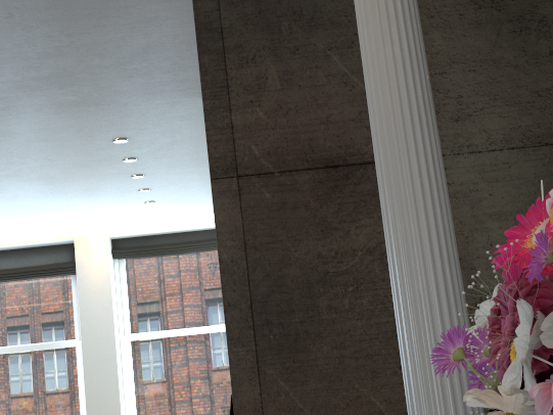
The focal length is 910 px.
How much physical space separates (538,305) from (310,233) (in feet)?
9.15

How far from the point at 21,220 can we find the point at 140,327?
2.35 meters

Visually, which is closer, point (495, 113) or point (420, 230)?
point (420, 230)

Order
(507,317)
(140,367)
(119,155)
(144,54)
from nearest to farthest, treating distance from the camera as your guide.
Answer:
(507,317), (144,54), (119,155), (140,367)

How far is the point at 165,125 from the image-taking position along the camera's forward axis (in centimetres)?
615

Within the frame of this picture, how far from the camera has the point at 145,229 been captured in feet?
34.4

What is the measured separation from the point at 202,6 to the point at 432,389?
200cm

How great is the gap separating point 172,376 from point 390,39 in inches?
344

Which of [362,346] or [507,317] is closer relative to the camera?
[507,317]

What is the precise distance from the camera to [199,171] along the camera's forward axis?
7665mm

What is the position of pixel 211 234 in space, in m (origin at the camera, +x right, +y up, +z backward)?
(-0.78, -0.32, -10.81)

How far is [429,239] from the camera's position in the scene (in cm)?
217

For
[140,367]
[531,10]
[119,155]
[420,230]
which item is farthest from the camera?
[140,367]

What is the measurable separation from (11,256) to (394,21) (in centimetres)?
912

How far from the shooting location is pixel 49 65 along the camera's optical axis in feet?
15.6

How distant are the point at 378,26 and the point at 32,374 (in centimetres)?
908

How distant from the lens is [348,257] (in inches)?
135

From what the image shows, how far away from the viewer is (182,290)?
10.8 m

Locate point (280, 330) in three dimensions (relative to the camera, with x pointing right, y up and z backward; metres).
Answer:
(0.01, -0.45, -3.36)

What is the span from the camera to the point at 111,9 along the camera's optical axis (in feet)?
13.6

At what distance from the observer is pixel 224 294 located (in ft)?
11.1

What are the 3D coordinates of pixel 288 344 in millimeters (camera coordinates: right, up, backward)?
(43, -504, -3353)

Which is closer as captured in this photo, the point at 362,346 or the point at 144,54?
the point at 362,346
